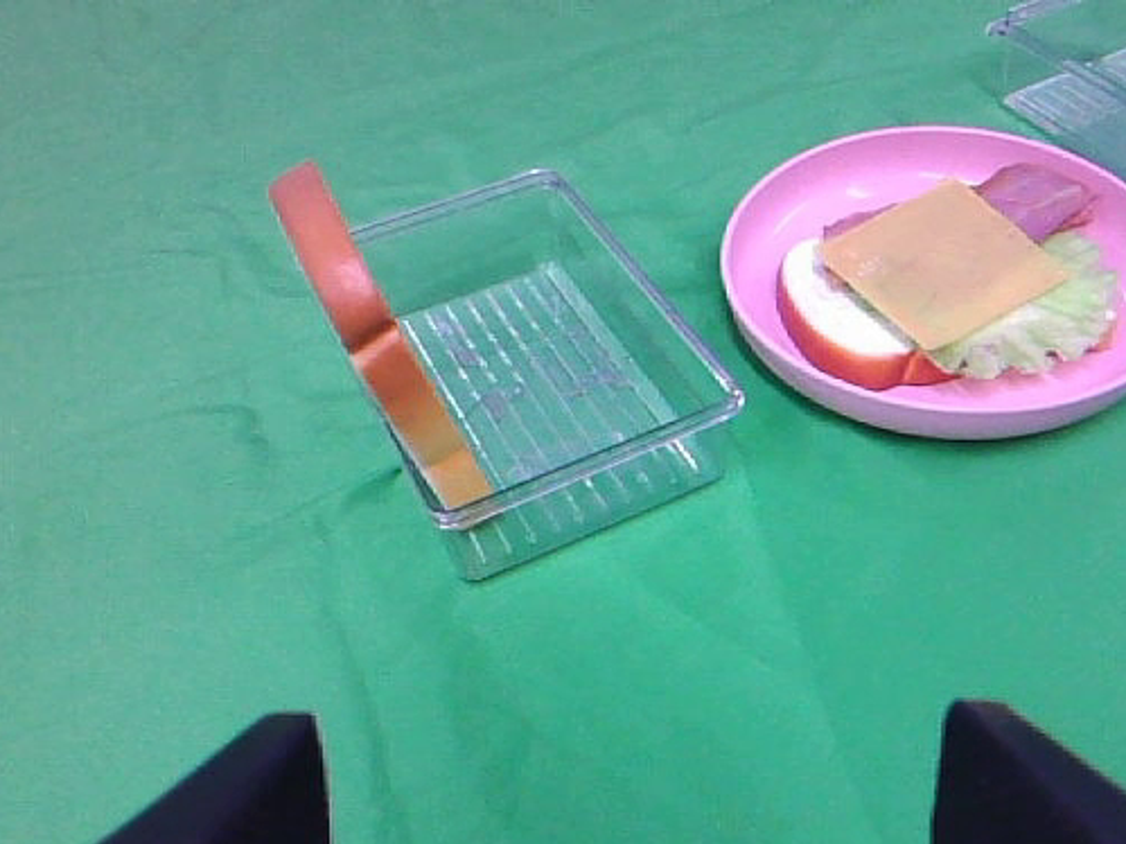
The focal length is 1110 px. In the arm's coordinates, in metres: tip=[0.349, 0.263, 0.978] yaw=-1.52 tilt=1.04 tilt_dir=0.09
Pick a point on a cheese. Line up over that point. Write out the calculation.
Cheese: at (942, 265)
Spot straight below the gripper: below the picture
Offset right in the picture ~ 0.134 m
Offset up in the picture ~ 0.350 m
Picture right, in the arm's axes = (cos(yaw), sin(yaw)) = (cos(-1.52), sin(-1.52)) = (0.051, -0.999)
Picture up, in the arm's axes = (-sin(yaw), cos(yaw)) = (0.999, 0.051)
Move = offset right * picture right + offset up * picture up = 0.134 * (0.051, -0.999) + 0.350 * (0.999, 0.051) = (0.356, -0.116) m
Target = tip + move = (0.349, 0.263) + (0.356, -0.116) = (0.705, 0.147) m
Length of the move = sqrt(0.356**2 + (-0.116)**2) = 0.374 m
Lined up before moving (within 0.02 m)? 0.374 >= 0.02, so no
